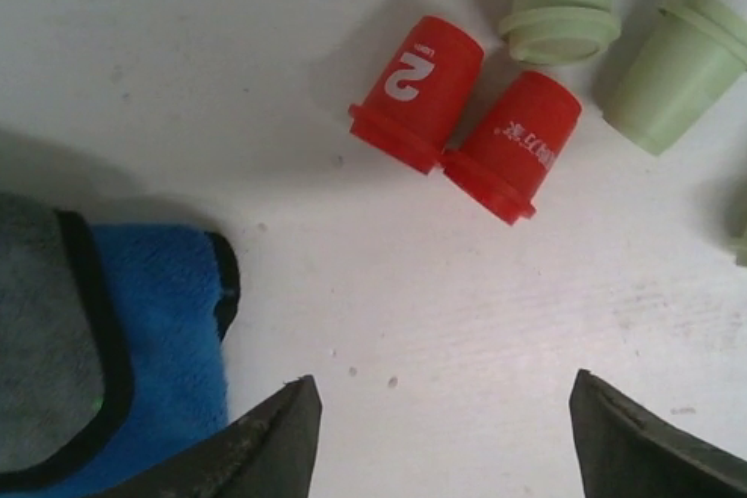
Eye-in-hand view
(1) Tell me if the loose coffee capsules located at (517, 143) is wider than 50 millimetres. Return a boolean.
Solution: False
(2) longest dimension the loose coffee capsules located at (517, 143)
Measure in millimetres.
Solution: 45 millimetres
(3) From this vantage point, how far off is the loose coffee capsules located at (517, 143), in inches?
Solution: 7.3 inches
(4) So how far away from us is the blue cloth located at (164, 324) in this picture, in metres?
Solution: 0.211 metres
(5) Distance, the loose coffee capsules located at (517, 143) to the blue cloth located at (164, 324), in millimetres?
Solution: 137 millimetres
